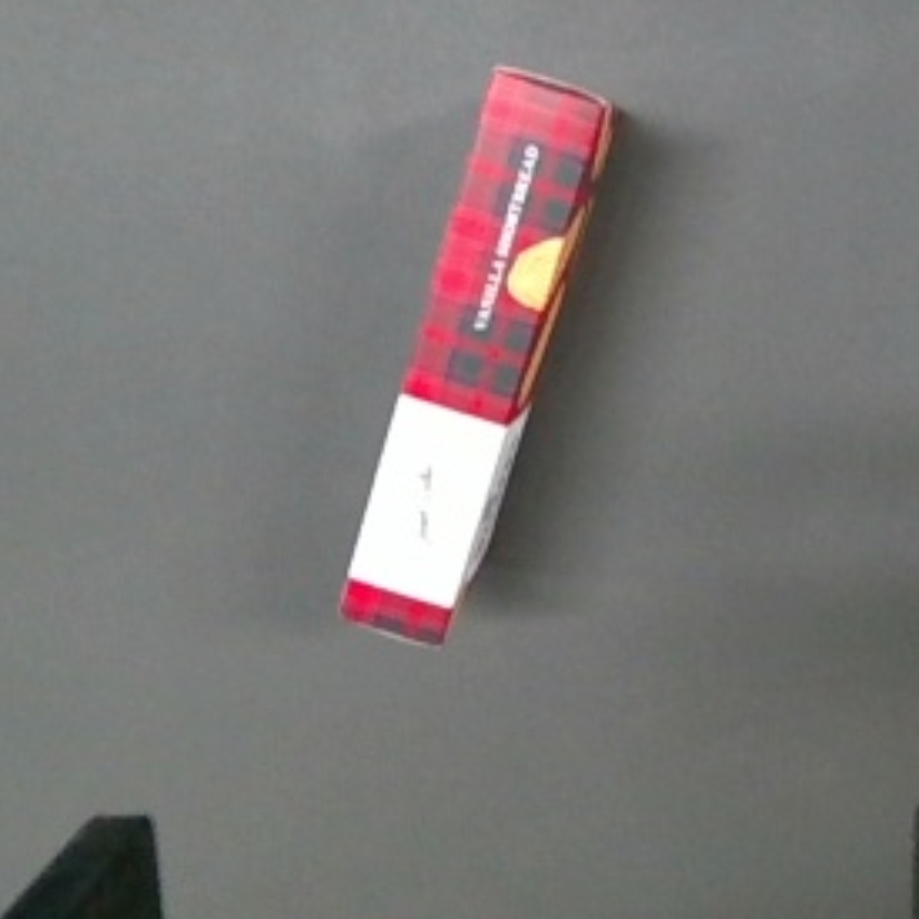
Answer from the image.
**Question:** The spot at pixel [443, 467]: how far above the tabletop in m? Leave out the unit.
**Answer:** 0.08

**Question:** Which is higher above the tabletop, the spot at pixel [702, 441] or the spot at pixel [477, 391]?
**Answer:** spot at pixel [477, 391]

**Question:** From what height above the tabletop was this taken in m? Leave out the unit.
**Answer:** 0.55

